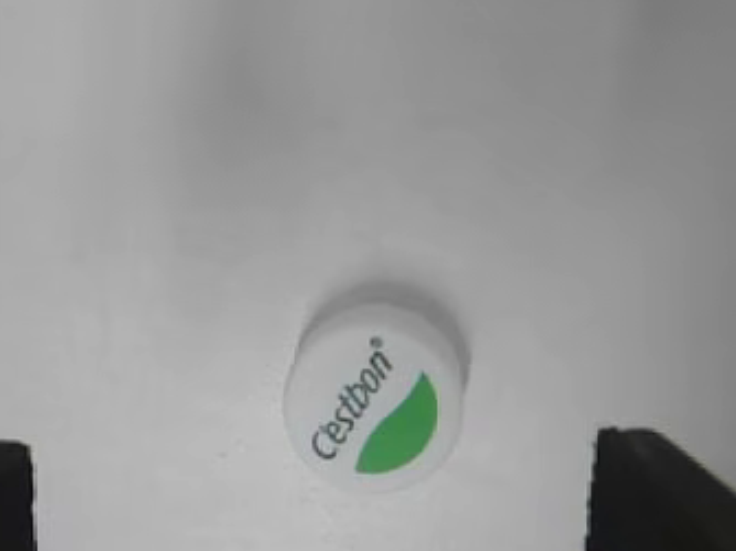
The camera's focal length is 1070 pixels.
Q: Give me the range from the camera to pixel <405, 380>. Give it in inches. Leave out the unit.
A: 6.9
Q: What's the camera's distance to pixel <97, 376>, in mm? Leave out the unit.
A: 191
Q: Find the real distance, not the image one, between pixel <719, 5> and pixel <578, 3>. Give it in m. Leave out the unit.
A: 0.021
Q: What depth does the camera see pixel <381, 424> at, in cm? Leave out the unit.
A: 17.6
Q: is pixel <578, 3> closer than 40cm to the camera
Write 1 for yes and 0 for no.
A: 1
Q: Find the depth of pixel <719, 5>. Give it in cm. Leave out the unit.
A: 16.8
